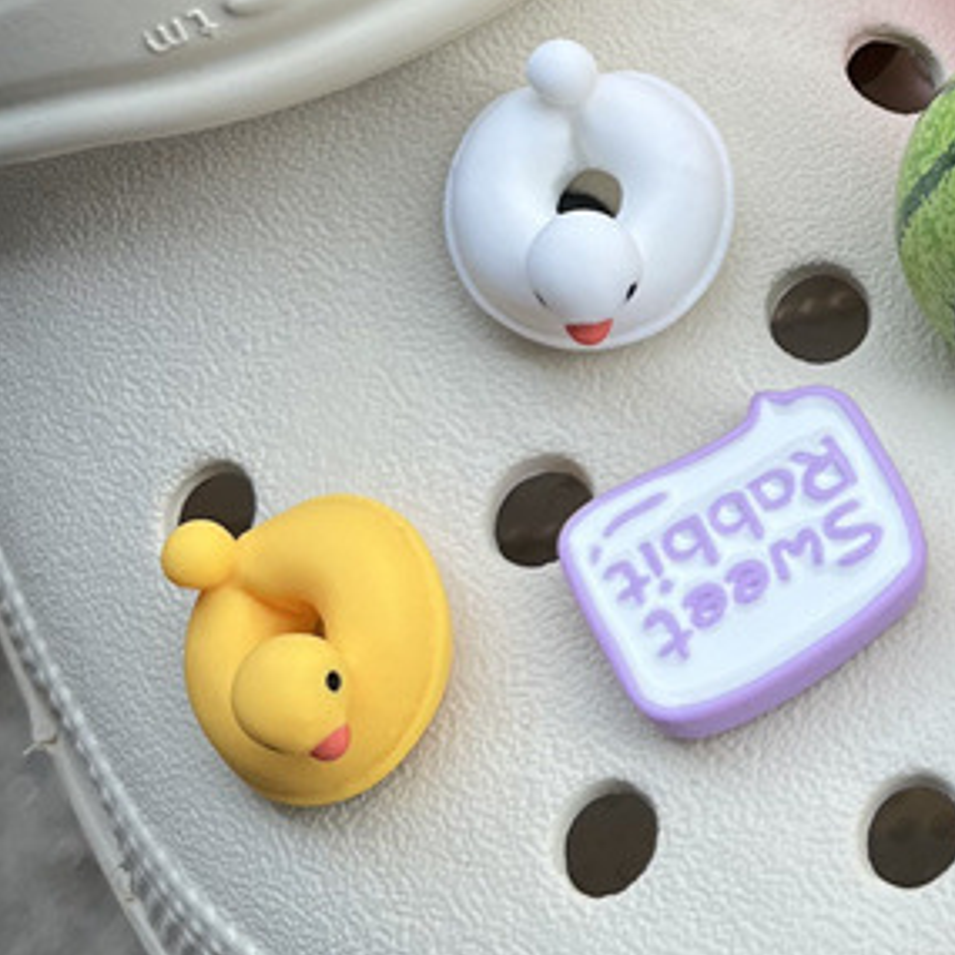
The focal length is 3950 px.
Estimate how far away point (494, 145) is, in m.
0.339
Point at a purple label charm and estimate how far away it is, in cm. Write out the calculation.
Pixel: (748, 564)
Endpoints: (608, 658), (889, 464)
Apparent size = √((889 - 608)² + (658 - 464)²) = 341 px
True size ≈ 2.9 cm
Distance = focal length · true size / apparent size = 3950 · 2.9 / 341 = 33.6 cm
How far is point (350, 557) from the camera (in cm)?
32.6
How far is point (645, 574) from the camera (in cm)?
33.0
